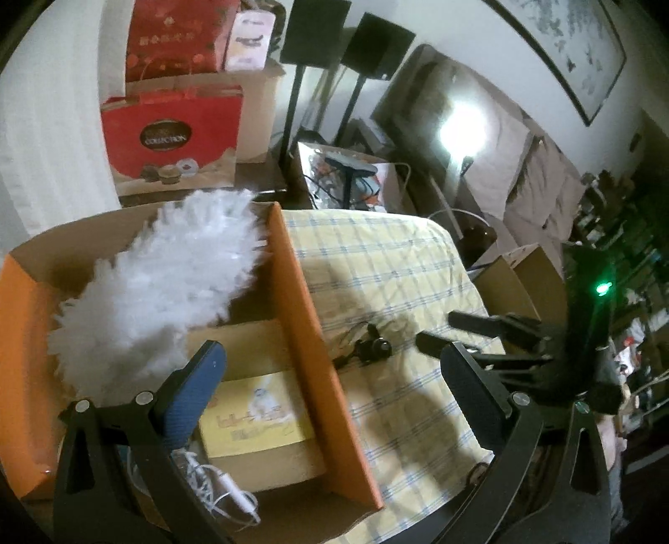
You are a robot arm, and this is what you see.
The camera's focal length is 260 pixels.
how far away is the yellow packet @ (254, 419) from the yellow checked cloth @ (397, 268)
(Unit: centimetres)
I get 26.4 cm.
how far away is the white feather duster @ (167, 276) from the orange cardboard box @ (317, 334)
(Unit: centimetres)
I get 10.3 cm.
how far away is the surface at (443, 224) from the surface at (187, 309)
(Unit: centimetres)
I get 61.0 cm.
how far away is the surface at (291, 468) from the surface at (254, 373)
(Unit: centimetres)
I get 7.0 cm.
